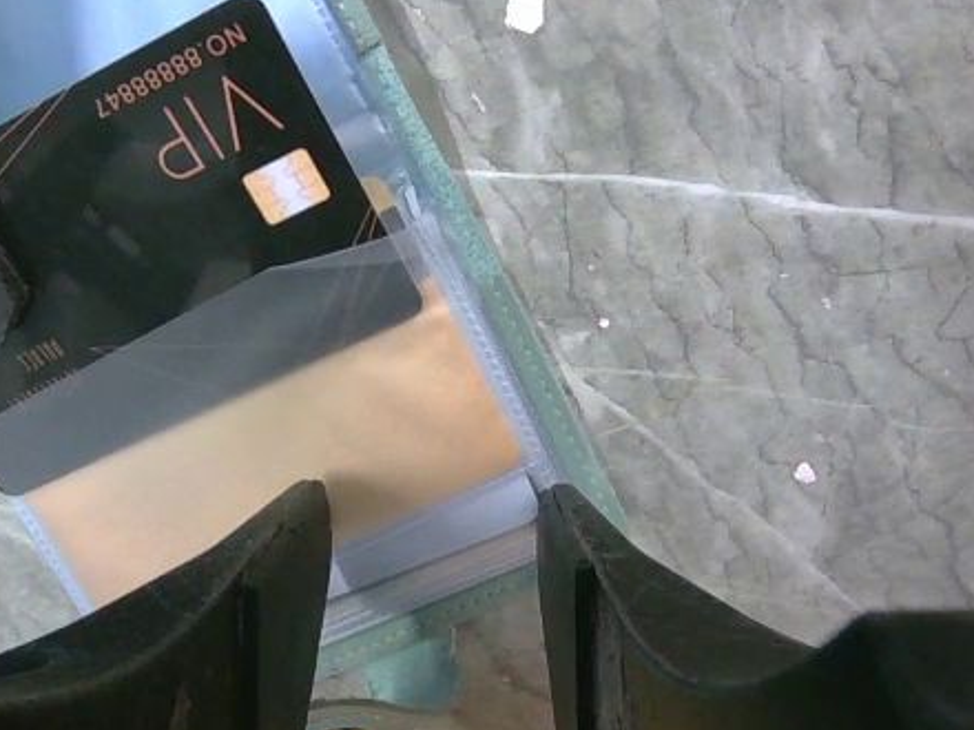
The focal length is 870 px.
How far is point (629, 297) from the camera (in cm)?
15.7
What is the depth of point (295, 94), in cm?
12.7
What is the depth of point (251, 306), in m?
0.142
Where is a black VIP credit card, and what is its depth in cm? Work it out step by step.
Pixel: (187, 171)
Edges: (29, 108), (149, 330)
Span in pixels = sqrt((149 - 29)**2 + (330 - 108)**2) = 252 px
Physical span ~ 3.7 cm
Depth = focal length * physical span / span in pixels = 870 * 3.7 / 252 = 12.8 cm
